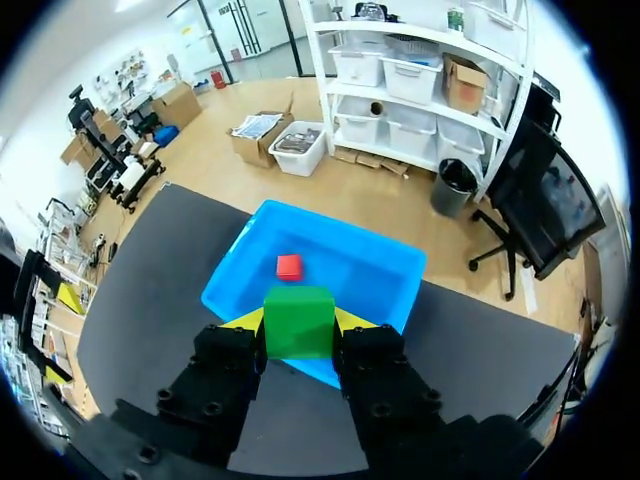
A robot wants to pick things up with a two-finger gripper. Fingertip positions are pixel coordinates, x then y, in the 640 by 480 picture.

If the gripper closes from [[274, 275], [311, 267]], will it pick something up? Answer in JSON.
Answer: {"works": true}

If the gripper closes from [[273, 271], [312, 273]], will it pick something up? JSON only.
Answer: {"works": true}

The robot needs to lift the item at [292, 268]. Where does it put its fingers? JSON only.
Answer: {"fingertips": [[274, 272], [311, 269]]}

